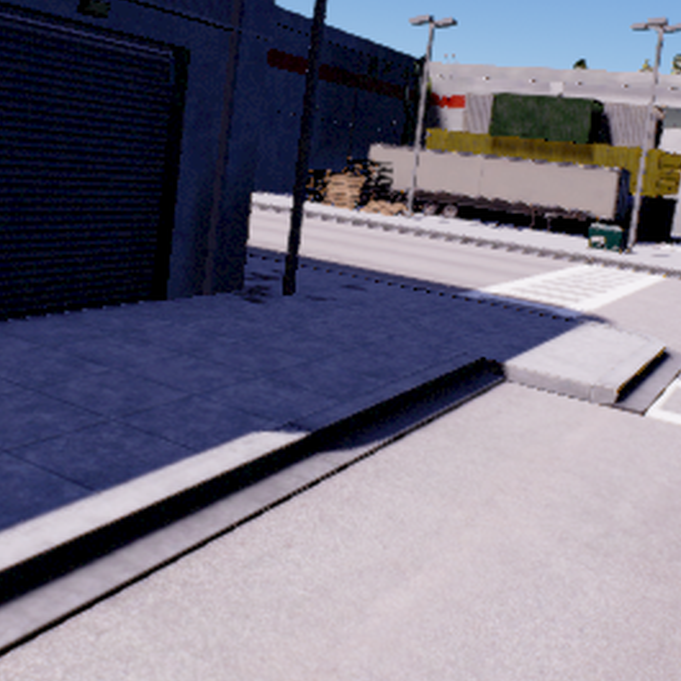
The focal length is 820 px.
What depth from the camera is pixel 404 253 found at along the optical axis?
92.4 feet

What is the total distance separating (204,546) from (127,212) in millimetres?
8313

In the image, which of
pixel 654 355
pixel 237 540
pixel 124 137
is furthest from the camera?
pixel 654 355

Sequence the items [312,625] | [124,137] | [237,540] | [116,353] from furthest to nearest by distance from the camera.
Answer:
[124,137], [116,353], [237,540], [312,625]

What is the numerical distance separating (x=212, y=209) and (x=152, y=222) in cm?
125

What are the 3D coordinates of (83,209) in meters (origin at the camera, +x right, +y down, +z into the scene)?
(-4.10, -2.14, 12.86)

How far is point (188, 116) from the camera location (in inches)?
549

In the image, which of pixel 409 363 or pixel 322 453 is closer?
pixel 322 453

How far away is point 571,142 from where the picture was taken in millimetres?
48850

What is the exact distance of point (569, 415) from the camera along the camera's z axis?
11498 millimetres

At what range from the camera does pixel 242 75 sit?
575 inches

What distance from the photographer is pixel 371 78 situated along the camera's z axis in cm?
5649

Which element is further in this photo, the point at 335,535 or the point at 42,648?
the point at 335,535

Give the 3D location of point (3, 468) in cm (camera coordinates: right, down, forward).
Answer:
(-278, 101, 699)

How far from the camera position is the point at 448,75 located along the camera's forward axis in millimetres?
62902

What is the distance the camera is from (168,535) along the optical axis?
6.68 meters

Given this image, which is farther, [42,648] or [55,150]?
[55,150]

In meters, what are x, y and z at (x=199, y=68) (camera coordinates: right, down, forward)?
(-2.49, -4.83, 13.85)

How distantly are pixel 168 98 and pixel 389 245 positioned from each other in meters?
16.9

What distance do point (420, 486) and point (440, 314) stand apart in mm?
8048

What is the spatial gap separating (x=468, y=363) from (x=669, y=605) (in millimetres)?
5953

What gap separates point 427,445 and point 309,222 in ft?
87.9

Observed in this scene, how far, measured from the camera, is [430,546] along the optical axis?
23.8 feet
